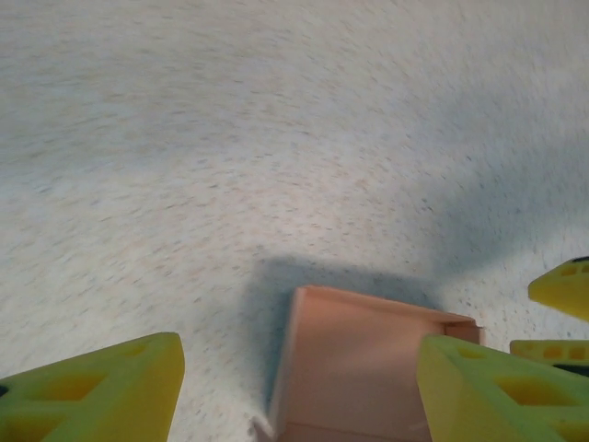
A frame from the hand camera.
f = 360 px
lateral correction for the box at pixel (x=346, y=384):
Right
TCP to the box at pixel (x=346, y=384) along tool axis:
133 mm
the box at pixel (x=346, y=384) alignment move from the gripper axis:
39 mm right, then 179 mm down
